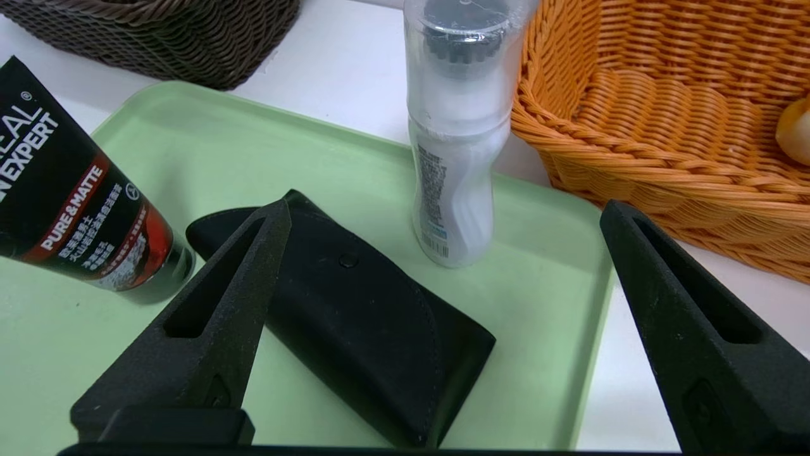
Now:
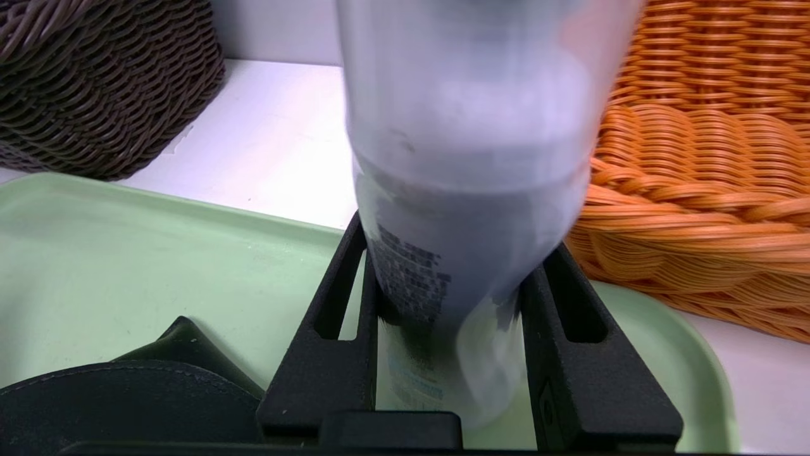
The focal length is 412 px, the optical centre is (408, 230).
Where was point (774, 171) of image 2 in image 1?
[698, 131]
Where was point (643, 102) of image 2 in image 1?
[626, 68]
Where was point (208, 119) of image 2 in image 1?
[289, 46]
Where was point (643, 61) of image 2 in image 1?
[630, 37]
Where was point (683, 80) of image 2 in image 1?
[657, 54]
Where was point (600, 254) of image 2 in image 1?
[559, 171]
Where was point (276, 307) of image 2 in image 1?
[351, 189]
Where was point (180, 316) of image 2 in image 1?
[291, 189]
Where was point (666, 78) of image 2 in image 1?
[645, 51]
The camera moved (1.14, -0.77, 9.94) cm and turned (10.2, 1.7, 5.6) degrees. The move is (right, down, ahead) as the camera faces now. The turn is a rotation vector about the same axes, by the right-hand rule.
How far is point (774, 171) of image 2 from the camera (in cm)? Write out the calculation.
In image 1: (698, 131)
Lens distortion: small
With the camera's turn undone = (698, 131) rotated by (-10.2, -1.7, -5.6) degrees = (665, 182)
Parallax in x = 665 - 774 = -109 px
Pixels from centre = 665 - 408 = 257 px
Depth = (focal length * move right - pixels from centre * move ahead) / parallax = (412 * 1.14 - 257 * 9.94) / (-109) = (469.68 - 2554.58) / (-109) = -2084.9 / (-109) = 19.1 cm
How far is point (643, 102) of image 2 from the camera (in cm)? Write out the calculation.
In image 1: (626, 68)
Lens distortion: small
With the camera's turn undone = (626, 68) rotated by (-10.2, -1.7, -5.6) degrees = (587, 131)
Parallax in x = 587 - 643 = -56 px
Pixels from centre = 587 - 408 = 179 px
Depth = (focal length * move right - pixels from centre * move ahead) / parallax = (412 * 1.14 - 179 * 9.94) / (-56) = (469.68 - 1779.26) / (-56) = -1309.58 / (-56) = 23.4 cm
